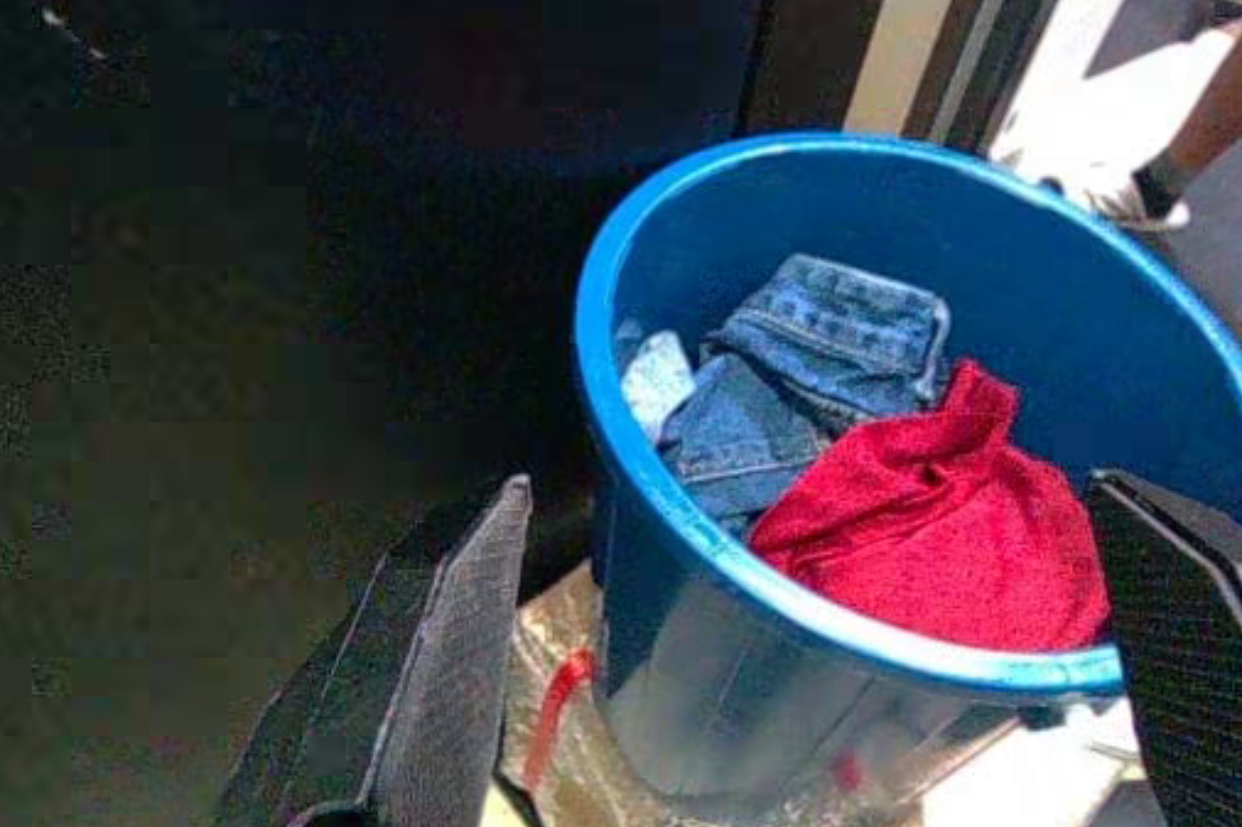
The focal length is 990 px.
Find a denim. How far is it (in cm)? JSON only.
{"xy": [833, 347], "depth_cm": 50.2}
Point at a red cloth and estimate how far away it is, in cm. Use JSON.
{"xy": [926, 523], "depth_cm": 49.1}
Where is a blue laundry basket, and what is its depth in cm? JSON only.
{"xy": [789, 715], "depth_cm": 38.2}
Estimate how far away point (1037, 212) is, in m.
0.504
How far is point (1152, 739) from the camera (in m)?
0.096
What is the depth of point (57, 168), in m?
0.248
